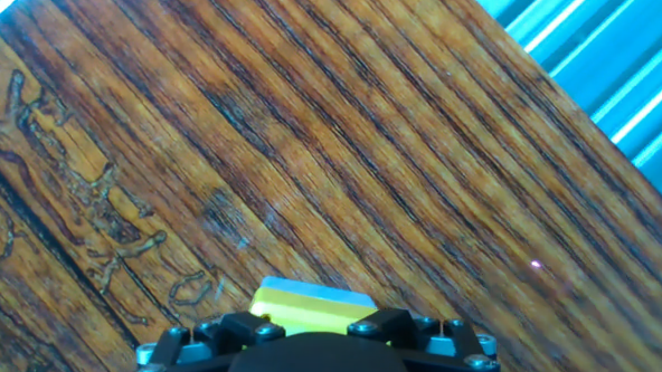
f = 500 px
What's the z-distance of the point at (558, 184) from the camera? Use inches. about 13 in
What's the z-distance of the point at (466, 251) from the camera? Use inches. about 13 in
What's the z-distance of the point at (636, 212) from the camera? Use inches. about 13 in
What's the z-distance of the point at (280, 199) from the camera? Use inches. about 13 in
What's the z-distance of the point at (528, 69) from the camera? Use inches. about 13 in
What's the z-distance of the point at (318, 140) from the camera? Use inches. about 13 in
